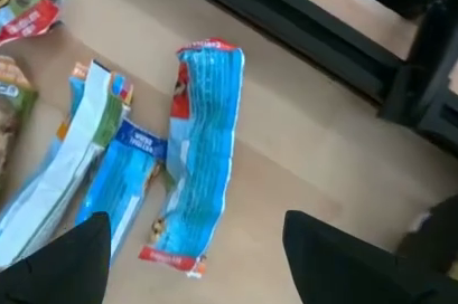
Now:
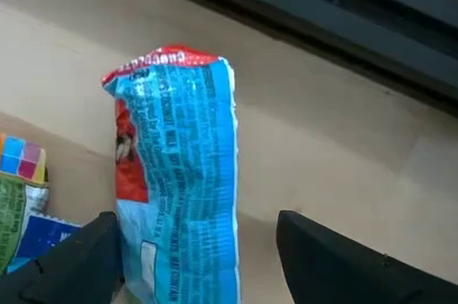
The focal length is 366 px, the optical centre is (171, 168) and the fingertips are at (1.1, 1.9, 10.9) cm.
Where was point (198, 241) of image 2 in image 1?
[213, 139]
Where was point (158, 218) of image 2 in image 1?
[193, 126]
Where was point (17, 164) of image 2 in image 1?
[119, 90]
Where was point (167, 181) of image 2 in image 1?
[201, 107]
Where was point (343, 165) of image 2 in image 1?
[297, 119]
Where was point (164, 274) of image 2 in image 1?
[192, 154]
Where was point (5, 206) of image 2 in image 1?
[113, 111]
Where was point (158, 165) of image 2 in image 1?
[198, 99]
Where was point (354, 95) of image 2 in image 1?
[310, 80]
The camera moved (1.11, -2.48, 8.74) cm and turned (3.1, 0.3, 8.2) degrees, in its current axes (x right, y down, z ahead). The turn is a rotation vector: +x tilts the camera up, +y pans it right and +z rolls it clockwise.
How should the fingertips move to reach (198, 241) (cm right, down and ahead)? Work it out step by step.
In image 1: (213, 139)
Lens distortion: small
Corrected for the turn = (213, 139) rotated by (-3.1, -0.3, -8.2) degrees = (208, 153)
Parallax in y = 153 - 241 = -88 px
Pixels from centre = 153 - 168 = -15 px
Depth = (focal length * move down - pixels from centre * move ahead) / parallax = (366 * (-2.48) - (-15) * 8.74) / (-88) = (-907.68 - (-131.1)) / (-88) = -776.58 / (-88) = 8.8 cm
Right of the camera = (x - centre x) * depth / focal length = (198 - 171) * 8.8 / 366 = 0.6 cm
Down from the camera = (y - centre y) * depth / focal length = (241 - 168) * 8.8 / 366 = 1.8 cm
Offset = (right, down, depth) - fingertips = (0.6, 1.8, 8.8) - (1.1, 1.9, 10.9) = (-0.5, -0.1, -2.1) cm
Between the fingers? yes
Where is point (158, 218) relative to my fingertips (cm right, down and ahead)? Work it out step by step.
In image 1: (193, 126)
Lens distortion: small
Corrected for the turn = (193, 126) rotated by (-3.1, -0.3, -8.2) degrees = (186, 143)
Parallax in y = 143 - 218 = -75 px
Pixels from centre = 143 - 168 = -25 px
Depth = (focal length * move down - pixels from centre * move ahead) / parallax = (366 * (-2.48) - (-25) * 8.74) / (-75) = (-907.68 - (-218.5)) / (-75) = -689.18 / (-75) = 9.2 cm
Right of the camera = (x - centre x) * depth / focal length = (158 - 171) * 9.2 / 366 = -0.3 cm
Down from the camera = (y - centre y) * depth / focal length = (218 - 168) * 9.2 / 366 = 1.3 cm
Offset = (right, down, depth) - fingertips = (-0.3, 1.3, 9.2) - (1.1, 1.9, 10.9) = (-1.4, -0.6, -1.7) cm
Between the fingers? maybe
